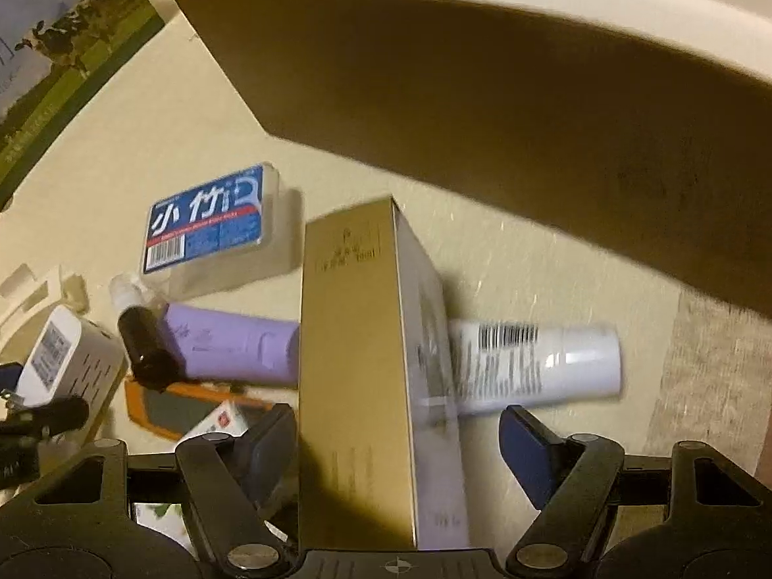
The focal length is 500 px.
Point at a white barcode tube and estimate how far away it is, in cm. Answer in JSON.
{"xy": [505, 365], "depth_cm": 18.7}
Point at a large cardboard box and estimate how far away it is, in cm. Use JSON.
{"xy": [382, 475], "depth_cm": 11.8}
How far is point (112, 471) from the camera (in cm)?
7.4
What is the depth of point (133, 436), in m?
0.239
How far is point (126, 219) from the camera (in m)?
0.313
